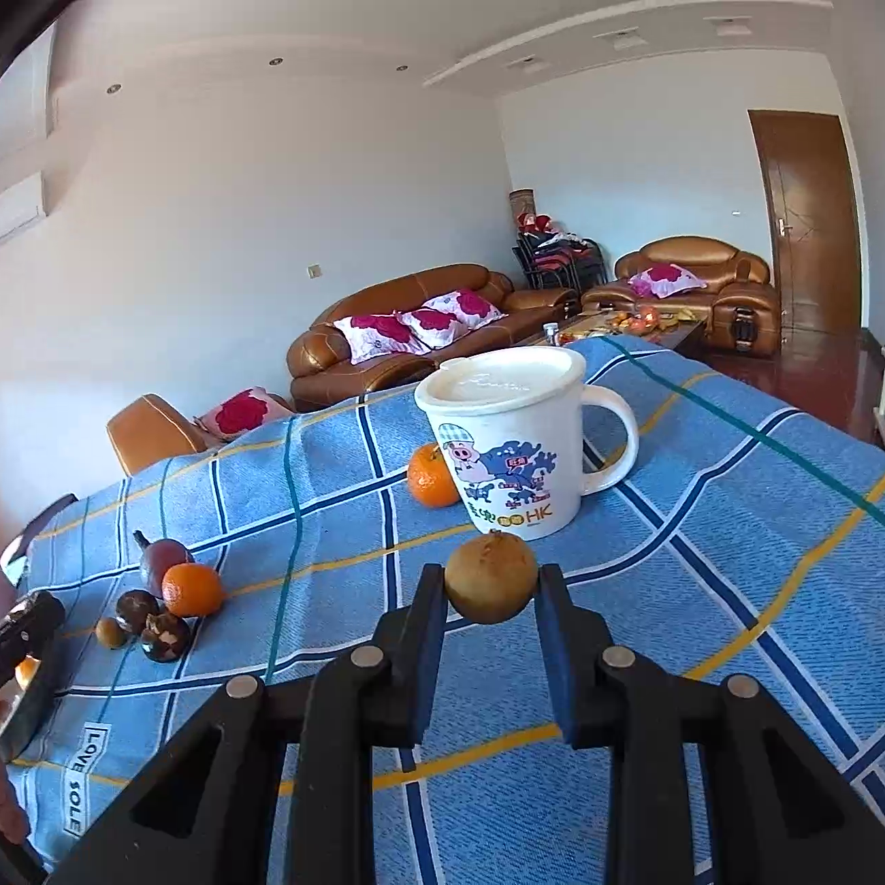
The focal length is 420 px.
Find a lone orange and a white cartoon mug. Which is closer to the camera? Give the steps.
Lone orange: at (431, 477), depth ≈ 28.8 cm
White cartoon mug: at (517, 449), depth ≈ 21.4 cm
Comparison: 21.4 < 28.8
Answer: white cartoon mug
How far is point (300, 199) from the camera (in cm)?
226.6
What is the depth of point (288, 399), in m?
2.513
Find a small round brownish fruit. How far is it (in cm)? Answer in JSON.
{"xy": [491, 578], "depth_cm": 10.4}
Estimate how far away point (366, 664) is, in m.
0.072
